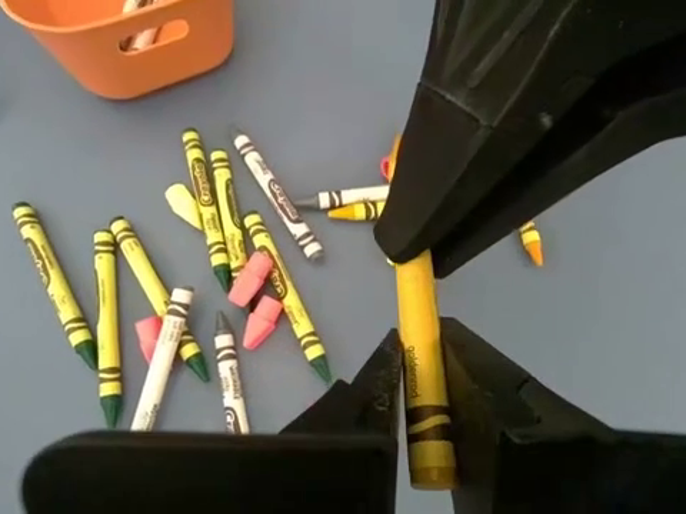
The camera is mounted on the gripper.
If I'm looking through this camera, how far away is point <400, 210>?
Approximately 10.4 centimeters
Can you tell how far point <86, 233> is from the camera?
Approximately 23.0 centimeters
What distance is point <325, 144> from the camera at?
Approximately 25.2 centimeters
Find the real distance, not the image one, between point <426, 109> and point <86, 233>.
Approximately 19.6 centimeters
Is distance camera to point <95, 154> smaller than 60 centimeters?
Yep
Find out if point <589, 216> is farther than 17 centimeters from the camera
Yep
